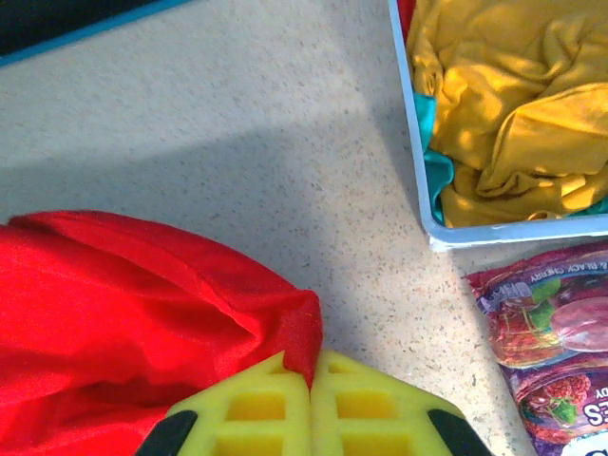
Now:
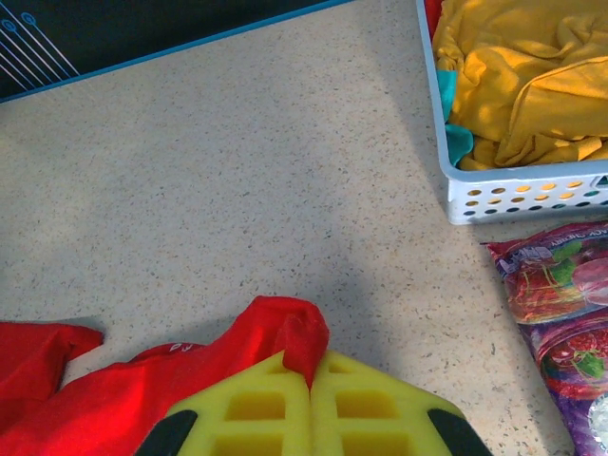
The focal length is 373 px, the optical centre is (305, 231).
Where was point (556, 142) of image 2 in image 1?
[540, 183]
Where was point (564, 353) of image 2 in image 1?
[541, 400]
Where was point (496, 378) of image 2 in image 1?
[477, 409]
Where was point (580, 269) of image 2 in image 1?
[559, 313]
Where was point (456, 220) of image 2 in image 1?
[436, 249]
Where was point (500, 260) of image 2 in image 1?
[481, 298]
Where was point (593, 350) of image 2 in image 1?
[568, 396]
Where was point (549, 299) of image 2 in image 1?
[528, 345]
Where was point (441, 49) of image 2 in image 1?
[417, 57]
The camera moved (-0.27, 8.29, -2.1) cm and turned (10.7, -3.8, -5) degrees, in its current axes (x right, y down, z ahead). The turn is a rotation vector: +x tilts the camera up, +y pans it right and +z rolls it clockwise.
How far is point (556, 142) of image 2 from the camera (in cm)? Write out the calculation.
Match in image 1: (540, 183)
Lens distortion: small
Without the rotation = (540, 183) rotated by (-10.7, 3.8, 5) degrees = (576, 275)
Shift in y = 275 - 142 = 133 px
Pixels from centre = 275 - 231 = 44 px
Depth = (focal length * move down - pixels from centre * move ahead) / shift = (373 * 8.29 - 44 * (-2.1)) / 133 = (3092.17 - (-92.4)) / 133 = 3184.57 / 133 = 23.9 cm
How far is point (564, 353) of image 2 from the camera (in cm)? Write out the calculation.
Match in image 1: (541, 400)
Lens distortion: small
Without the rotation = (541, 400) rotated by (-10.7, 3.8, 5) degrees = (588, 530)
Shift in y = 530 - 353 = 177 px
Pixels from centre = 530 - 231 = 299 px
Depth = (focal length * move down - pixels from centre * move ahead) / shift = (373 * 8.29 - 299 * (-2.1)) / 177 = (3092.17 - (-627.9)) / 177 = 3720.07 / 177 = 21.0 cm
